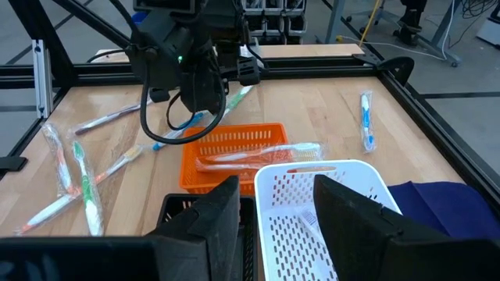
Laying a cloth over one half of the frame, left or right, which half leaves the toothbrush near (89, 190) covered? Left
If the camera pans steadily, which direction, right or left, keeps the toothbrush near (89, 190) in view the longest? Left
